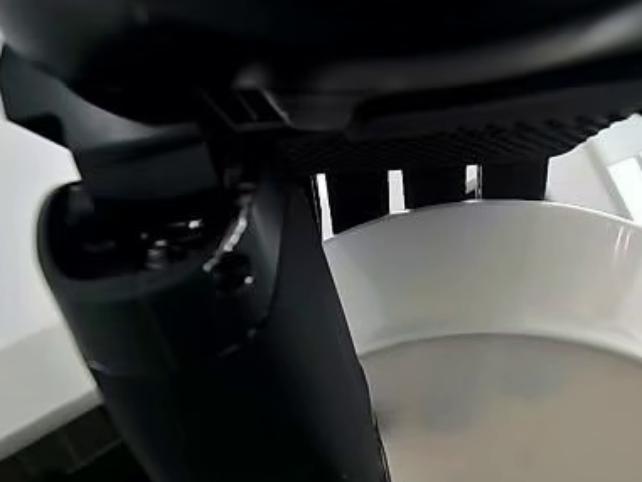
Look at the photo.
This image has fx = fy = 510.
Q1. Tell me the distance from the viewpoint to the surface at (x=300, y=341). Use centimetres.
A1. 6.1 centimetres.

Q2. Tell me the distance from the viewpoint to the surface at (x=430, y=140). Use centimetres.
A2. 7.5 centimetres.

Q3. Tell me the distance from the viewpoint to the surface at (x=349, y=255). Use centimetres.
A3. 10.2 centimetres.

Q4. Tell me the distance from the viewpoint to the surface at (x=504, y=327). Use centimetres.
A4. 8.7 centimetres.

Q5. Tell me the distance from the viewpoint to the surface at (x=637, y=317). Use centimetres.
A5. 9.1 centimetres.

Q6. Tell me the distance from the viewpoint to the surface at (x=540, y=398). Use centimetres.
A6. 9.3 centimetres.

